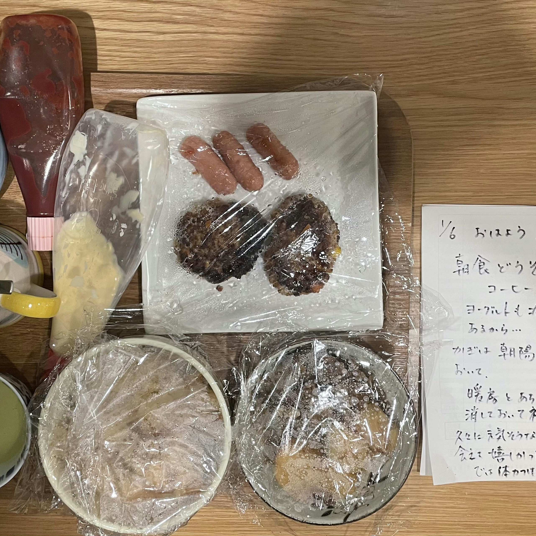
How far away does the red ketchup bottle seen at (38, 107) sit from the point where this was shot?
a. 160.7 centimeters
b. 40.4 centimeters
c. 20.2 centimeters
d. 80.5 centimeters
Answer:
b
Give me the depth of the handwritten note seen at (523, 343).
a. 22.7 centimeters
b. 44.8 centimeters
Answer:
b
